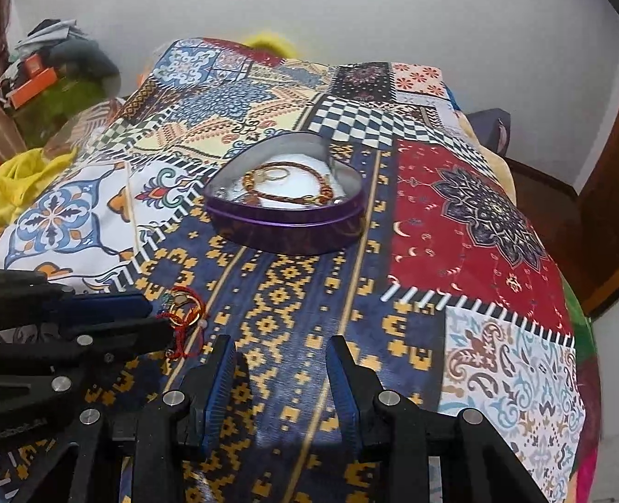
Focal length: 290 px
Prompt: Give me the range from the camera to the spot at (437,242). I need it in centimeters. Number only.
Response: 17.5

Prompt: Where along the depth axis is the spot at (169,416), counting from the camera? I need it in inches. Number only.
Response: 2.5

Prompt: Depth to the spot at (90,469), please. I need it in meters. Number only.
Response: 0.036

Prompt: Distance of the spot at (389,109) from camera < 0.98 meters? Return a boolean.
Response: true

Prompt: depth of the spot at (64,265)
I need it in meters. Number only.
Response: 0.144

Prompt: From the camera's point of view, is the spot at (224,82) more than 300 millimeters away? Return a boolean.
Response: true

